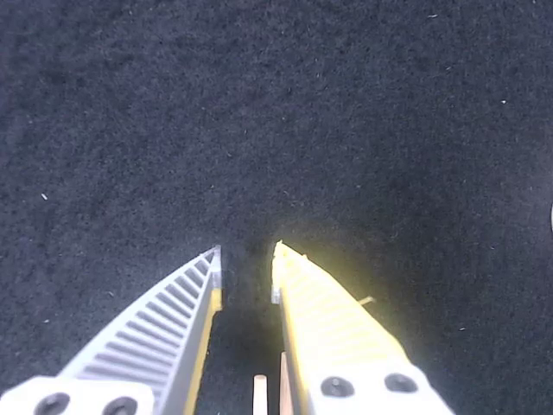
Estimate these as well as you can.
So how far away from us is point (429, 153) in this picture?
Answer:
160 millimeters
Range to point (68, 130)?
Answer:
138 millimeters
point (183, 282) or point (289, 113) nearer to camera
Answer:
point (183, 282)
